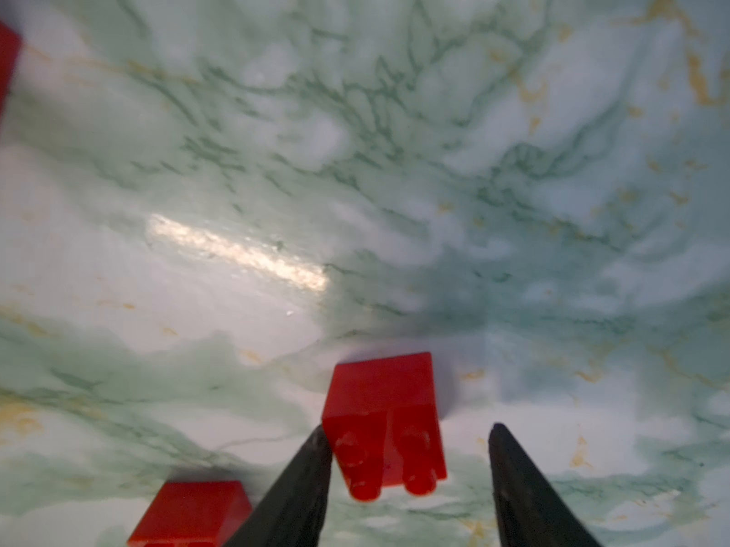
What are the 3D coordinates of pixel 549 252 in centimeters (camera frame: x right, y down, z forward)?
(4.9, -0.5, 7.5)

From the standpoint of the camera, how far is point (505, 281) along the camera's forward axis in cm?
8.0

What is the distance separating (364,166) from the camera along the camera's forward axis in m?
0.072

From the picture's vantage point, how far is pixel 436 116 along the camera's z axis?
0.215ft

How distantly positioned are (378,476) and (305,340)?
0.139 ft

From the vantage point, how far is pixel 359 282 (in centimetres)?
8.6

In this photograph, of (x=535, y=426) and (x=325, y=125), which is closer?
(x=325, y=125)

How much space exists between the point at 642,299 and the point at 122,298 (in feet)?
0.487

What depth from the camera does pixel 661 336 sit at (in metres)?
0.082

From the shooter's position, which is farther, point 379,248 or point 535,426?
point 535,426

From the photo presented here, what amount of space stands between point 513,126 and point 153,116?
8.0cm

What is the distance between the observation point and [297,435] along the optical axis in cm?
11.7

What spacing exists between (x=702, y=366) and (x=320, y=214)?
0.125m

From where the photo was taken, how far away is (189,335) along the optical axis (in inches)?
3.97

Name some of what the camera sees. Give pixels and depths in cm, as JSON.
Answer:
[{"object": "small brick", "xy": [385, 417], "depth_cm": 8.3}]

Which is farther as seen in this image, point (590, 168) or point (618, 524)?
point (618, 524)

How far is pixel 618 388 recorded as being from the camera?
0.301 feet

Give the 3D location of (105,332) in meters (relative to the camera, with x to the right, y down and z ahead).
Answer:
(-0.077, 0.017, 0.103)
